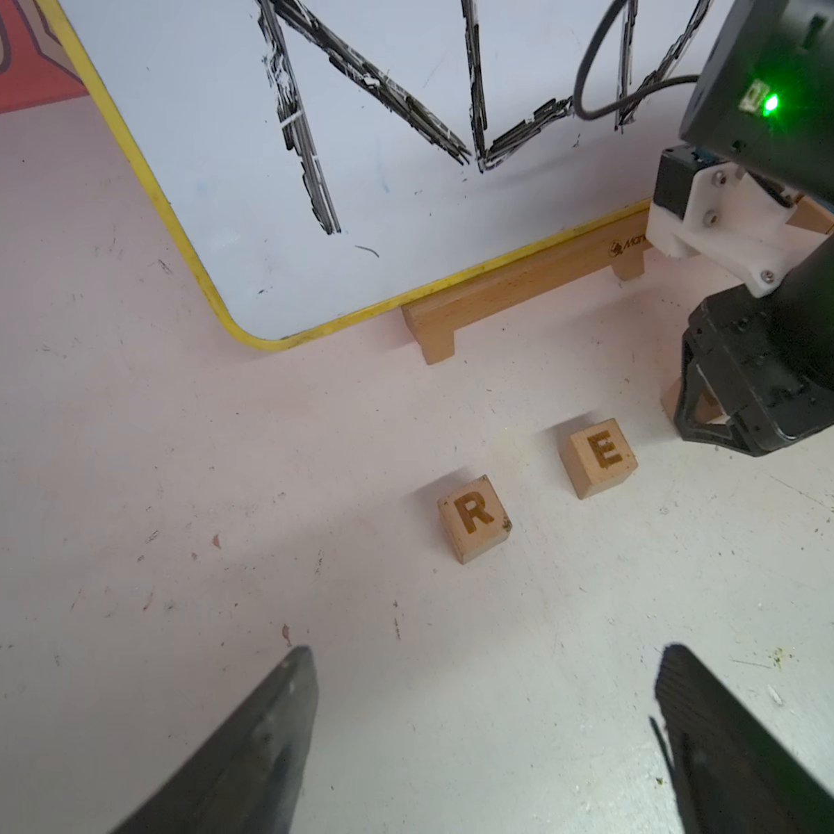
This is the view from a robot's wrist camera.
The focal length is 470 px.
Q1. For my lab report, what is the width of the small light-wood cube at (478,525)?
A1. 3.0 cm

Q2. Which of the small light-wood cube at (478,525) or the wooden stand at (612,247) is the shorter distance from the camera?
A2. the small light-wood cube

